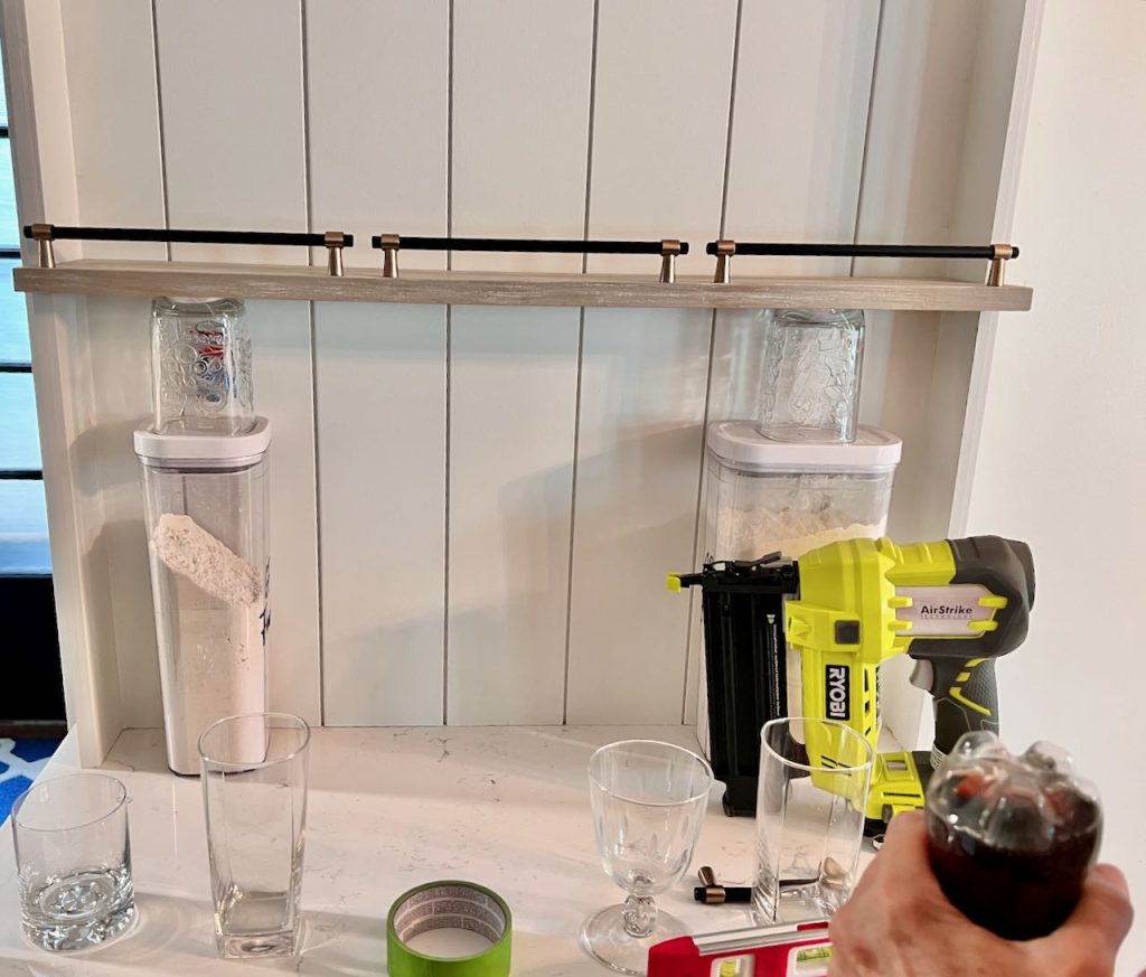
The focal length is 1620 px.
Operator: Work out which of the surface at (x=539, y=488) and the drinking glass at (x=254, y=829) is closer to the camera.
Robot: The drinking glass at (x=254, y=829)
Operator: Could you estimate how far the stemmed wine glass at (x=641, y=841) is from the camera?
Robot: 3.7 ft
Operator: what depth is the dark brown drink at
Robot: 2.5 ft
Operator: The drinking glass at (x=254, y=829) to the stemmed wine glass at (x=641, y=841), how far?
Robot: 0.9 ft
